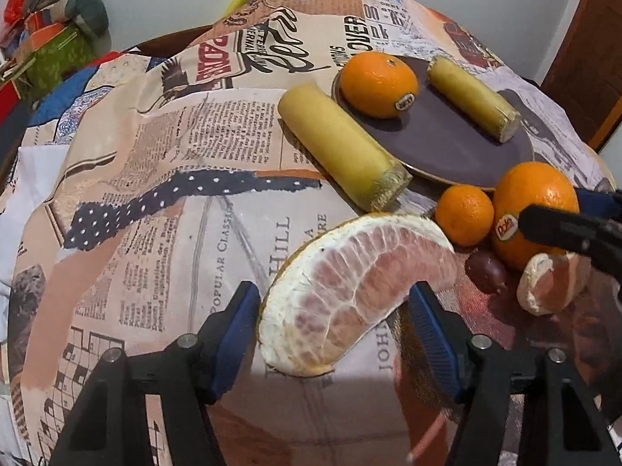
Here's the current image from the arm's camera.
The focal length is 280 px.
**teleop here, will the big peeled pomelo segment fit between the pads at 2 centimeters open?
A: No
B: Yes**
A

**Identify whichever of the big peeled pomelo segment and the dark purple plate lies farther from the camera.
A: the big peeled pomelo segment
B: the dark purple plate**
B

